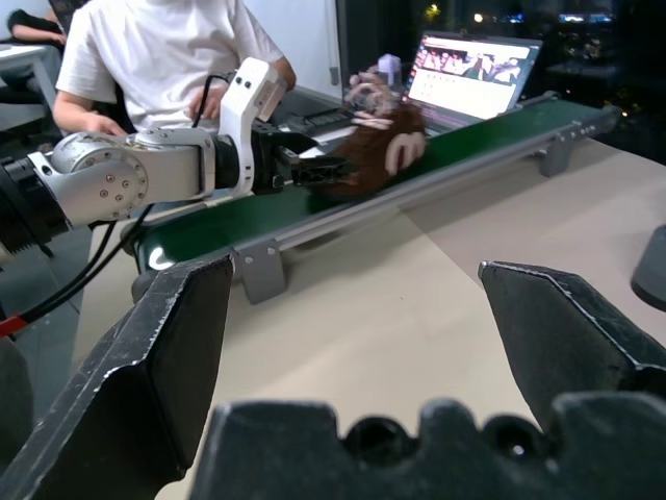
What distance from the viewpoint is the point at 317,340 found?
369 mm

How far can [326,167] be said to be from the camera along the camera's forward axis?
1.254 ft

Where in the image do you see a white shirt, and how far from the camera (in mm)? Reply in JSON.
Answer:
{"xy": [156, 52], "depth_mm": 959}

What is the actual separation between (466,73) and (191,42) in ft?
2.085

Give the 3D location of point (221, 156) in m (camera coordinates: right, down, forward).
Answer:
(-0.088, -0.078, 0.341)

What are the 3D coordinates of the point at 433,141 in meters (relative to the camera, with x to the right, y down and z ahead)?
(0.136, -0.141, 0.529)

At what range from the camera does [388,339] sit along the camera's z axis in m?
0.362

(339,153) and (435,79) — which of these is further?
(435,79)

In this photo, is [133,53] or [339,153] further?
[133,53]

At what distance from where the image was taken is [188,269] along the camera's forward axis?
0.259 ft

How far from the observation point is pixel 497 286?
3.74 inches

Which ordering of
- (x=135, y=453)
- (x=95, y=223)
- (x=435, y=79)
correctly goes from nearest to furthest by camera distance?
(x=135, y=453)
(x=95, y=223)
(x=435, y=79)

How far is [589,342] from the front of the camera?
0.066 meters

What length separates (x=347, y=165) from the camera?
0.398m

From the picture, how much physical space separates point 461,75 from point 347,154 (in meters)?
0.536

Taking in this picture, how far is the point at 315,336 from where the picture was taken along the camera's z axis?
37.2cm

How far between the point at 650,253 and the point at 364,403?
11.12 inches

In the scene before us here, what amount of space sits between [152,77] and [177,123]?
4.68 inches
